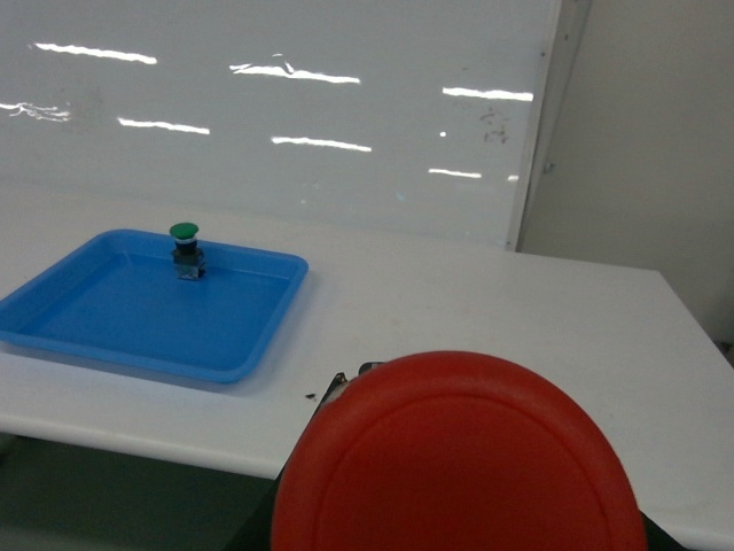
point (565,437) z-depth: 2.7 inches
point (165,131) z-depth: 33.5 inches
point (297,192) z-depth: 33.8 inches
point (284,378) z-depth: 20.4 inches
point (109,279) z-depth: 25.5 inches
